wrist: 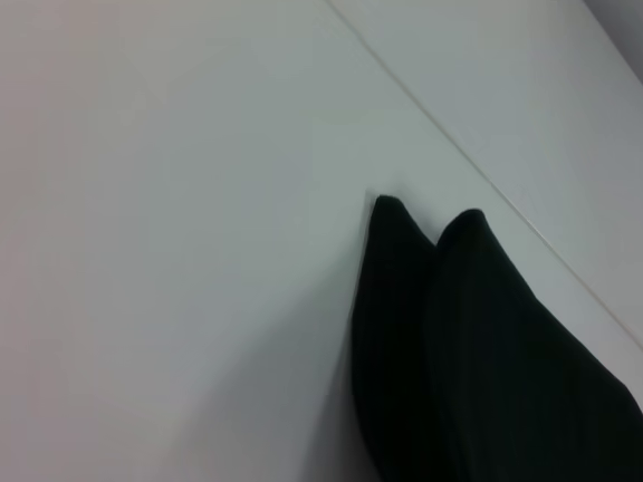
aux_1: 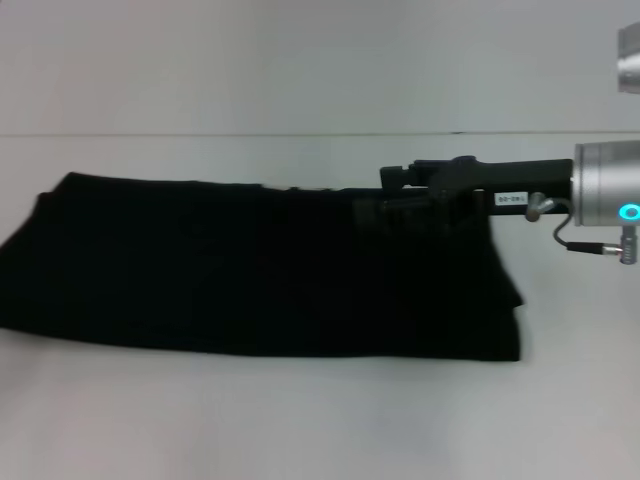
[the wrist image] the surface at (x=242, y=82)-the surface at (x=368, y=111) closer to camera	The surface at (x=242, y=82)
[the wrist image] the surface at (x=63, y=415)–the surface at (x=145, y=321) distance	3.9 centimeters
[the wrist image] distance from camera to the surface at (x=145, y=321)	20.4 centimeters
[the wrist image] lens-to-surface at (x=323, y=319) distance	26.5 centimeters
